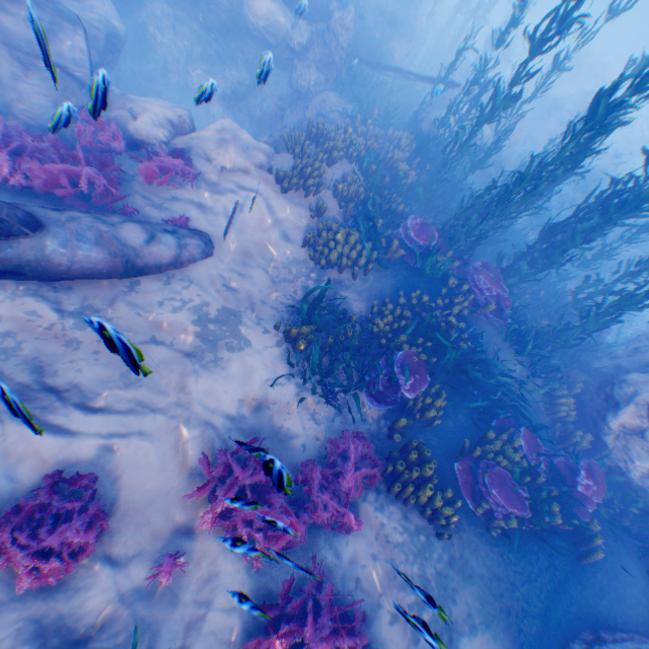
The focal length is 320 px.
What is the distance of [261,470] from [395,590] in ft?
9.47

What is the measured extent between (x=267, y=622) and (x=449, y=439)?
481 centimetres

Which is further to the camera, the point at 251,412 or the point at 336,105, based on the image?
the point at 336,105

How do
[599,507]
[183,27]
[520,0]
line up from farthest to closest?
[183,27] > [520,0] > [599,507]

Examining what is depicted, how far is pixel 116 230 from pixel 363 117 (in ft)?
35.1

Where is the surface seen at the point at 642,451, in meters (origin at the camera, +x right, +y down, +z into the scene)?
(7.65, 3.06, 7.80)

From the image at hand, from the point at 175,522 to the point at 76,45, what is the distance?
10.6 metres

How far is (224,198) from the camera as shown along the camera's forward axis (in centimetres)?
814

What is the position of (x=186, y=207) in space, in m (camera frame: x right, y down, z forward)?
(-3.23, -2.74, 7.58)

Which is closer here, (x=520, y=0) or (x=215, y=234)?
(x=215, y=234)

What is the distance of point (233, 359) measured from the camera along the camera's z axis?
6441 mm

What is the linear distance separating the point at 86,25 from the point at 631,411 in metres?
18.9

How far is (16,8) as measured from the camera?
23.3 ft

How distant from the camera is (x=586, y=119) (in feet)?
21.2

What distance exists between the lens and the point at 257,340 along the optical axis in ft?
22.7

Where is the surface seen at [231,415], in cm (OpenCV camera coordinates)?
(-169, 165, 589)

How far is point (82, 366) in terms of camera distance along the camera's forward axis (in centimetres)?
527

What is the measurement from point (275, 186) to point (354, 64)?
750cm

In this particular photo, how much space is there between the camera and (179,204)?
7559 mm

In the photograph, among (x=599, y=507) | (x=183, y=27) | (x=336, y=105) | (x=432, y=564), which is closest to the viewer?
(x=432, y=564)

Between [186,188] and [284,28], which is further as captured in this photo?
[284,28]

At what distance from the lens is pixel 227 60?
16.1 meters

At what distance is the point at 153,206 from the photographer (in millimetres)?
7277
